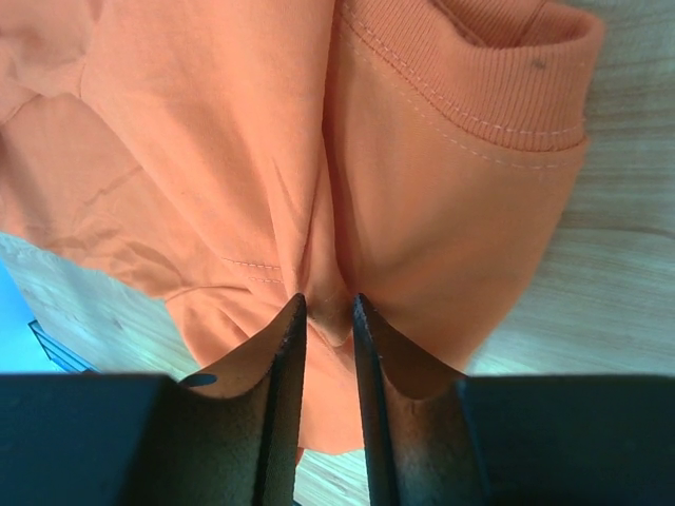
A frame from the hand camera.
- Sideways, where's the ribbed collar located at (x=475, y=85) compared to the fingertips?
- Right: 3.2 cm
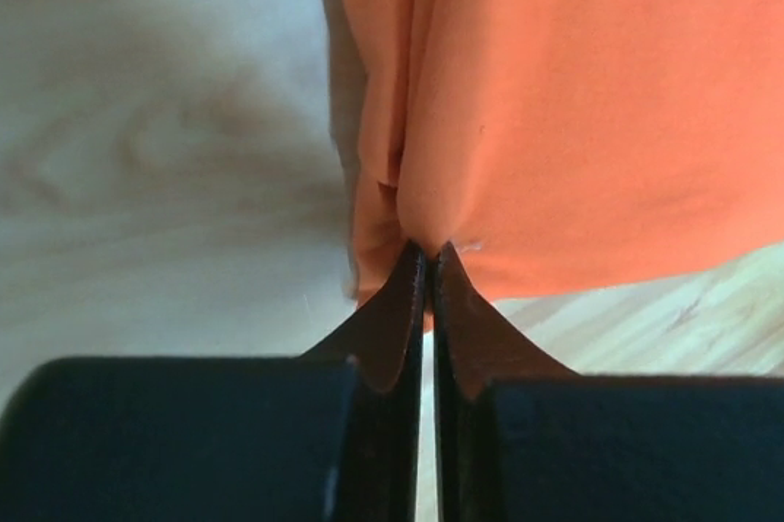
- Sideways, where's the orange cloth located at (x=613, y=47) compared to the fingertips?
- Right: 4.7 cm
